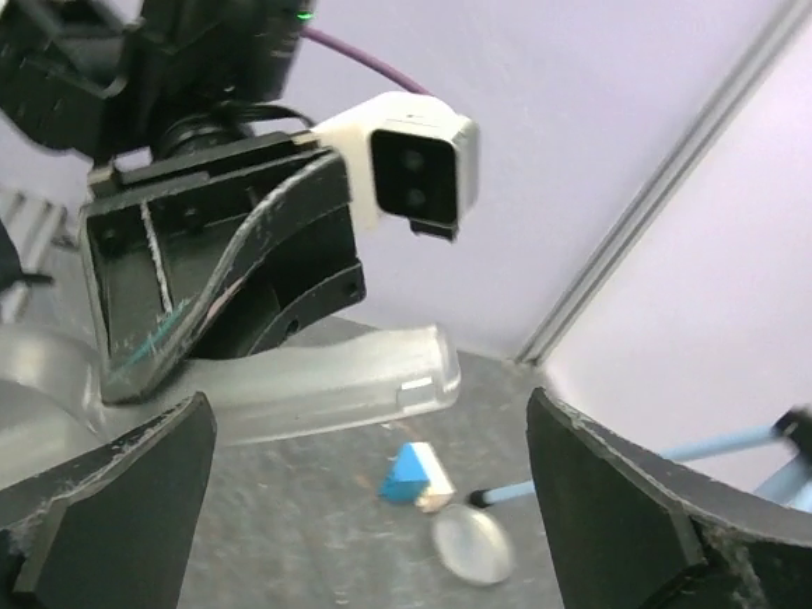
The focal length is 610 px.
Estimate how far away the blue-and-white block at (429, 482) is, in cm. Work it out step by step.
Actual span ≈ 6.5 cm
Endpoints: (394, 465), (453, 494)
Span in pixels = √((453 - 394)² + (494 - 465)²) = 66 px
Depth = focal length · actual span / span in pixels = 610 · 6.5 / 66 = 60.1 cm
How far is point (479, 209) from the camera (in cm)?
83.2
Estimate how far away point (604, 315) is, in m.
0.893
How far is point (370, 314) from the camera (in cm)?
87.7
